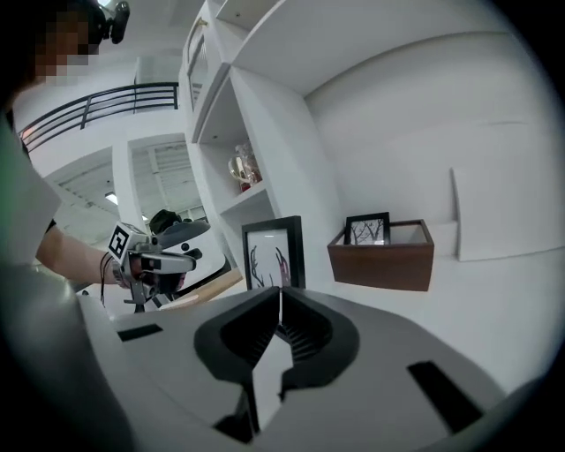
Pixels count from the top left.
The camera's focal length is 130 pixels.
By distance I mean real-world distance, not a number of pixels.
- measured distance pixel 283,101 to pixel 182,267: 39.7 cm.
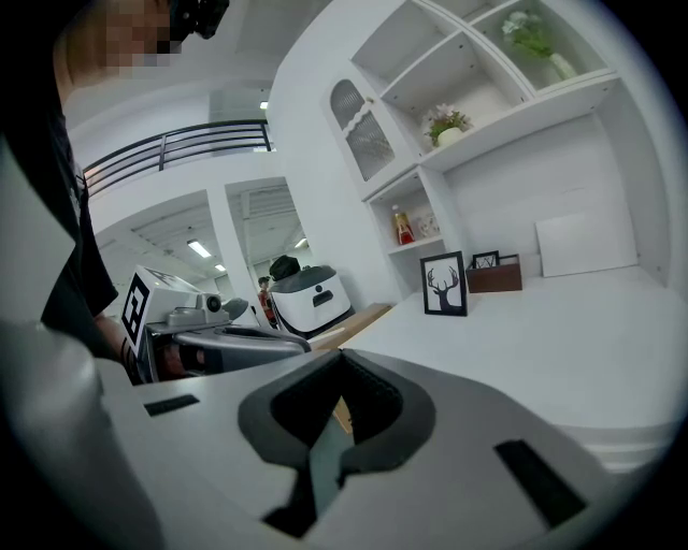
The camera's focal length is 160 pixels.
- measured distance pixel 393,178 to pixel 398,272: 40.0 cm.
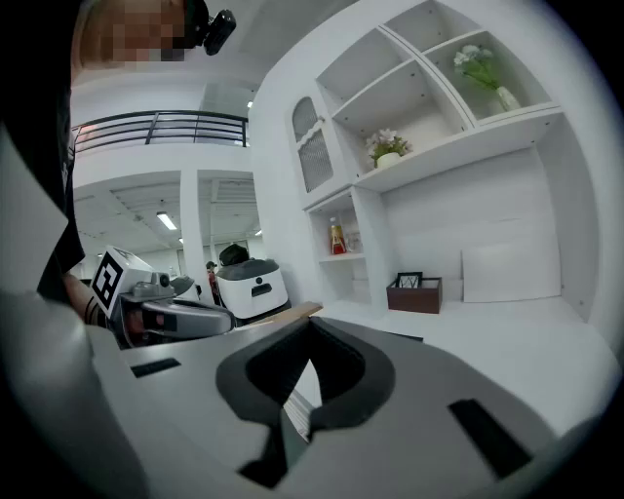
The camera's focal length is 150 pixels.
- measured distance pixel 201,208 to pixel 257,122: 219.4 cm.
